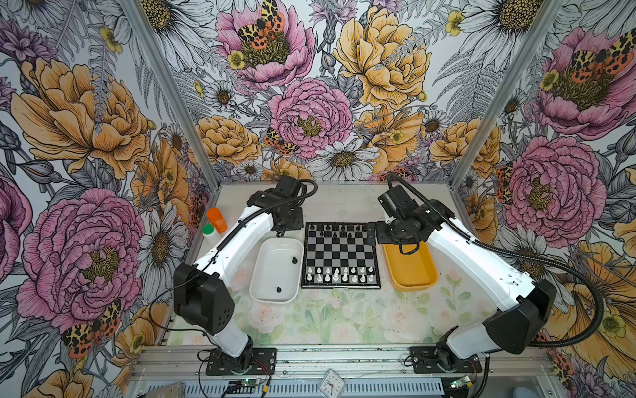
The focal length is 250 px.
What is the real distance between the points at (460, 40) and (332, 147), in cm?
58.2
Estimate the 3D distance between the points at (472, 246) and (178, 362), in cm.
87.1
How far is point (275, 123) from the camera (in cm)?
104.5
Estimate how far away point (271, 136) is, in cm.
109.0
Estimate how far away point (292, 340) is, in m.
0.796
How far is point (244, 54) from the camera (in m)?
0.850
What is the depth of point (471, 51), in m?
0.849
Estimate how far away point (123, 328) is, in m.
0.701
